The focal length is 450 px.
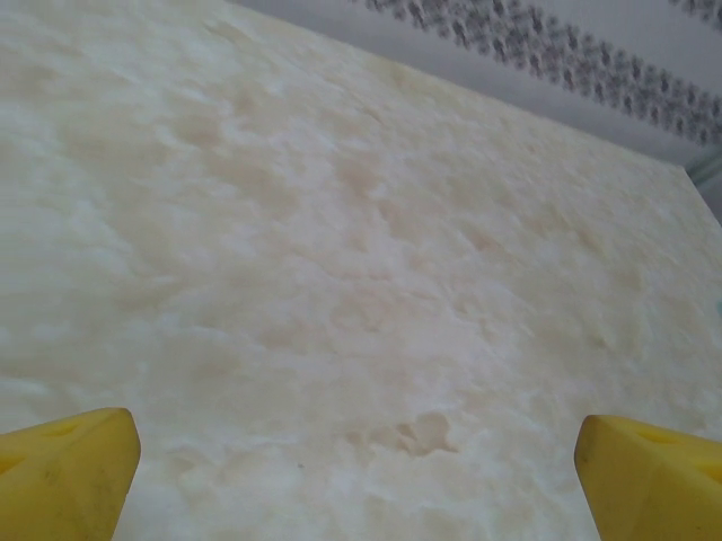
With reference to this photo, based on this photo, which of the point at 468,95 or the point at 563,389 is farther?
the point at 468,95

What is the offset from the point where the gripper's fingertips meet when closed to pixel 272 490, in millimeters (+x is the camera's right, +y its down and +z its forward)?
(-44, 80, 138)

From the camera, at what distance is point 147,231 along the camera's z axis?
281 millimetres

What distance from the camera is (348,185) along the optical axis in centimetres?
37.7

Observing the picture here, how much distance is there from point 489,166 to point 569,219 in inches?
4.34

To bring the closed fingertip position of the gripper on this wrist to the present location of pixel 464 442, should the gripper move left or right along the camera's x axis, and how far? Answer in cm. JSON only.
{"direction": "right", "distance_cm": 7.3}

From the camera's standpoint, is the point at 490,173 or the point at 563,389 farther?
the point at 490,173

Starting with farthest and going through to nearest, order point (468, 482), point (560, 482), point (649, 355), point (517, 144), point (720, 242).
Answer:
1. point (720, 242)
2. point (517, 144)
3. point (649, 355)
4. point (560, 482)
5. point (468, 482)

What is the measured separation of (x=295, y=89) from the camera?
0.42 m

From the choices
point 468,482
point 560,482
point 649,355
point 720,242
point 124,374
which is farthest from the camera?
point 720,242

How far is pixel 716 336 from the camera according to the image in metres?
0.49

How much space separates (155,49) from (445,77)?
0.35 meters

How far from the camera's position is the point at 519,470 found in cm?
29.9

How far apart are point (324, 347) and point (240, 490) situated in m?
0.10

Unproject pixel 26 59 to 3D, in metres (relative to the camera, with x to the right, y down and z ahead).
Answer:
(-0.232, -0.153, 0.312)

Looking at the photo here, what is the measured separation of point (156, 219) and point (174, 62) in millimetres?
166

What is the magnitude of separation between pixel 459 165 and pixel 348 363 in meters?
0.27

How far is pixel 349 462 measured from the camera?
25.6 cm

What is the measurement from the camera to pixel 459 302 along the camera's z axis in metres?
0.36

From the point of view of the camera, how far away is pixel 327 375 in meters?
0.28

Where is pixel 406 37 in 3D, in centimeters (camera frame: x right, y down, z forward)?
(6.3, -27.9, 52.0)

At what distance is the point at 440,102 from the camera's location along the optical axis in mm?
516

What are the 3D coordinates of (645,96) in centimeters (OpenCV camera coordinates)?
(41.8, -25.4, 62.7)

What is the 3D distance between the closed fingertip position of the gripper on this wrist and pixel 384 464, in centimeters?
18.9

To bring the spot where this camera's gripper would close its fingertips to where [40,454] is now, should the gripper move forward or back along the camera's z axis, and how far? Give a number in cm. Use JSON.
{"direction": "back", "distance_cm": 2.3}

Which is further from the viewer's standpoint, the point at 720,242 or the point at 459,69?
the point at 720,242

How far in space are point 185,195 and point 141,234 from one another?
1.77 inches
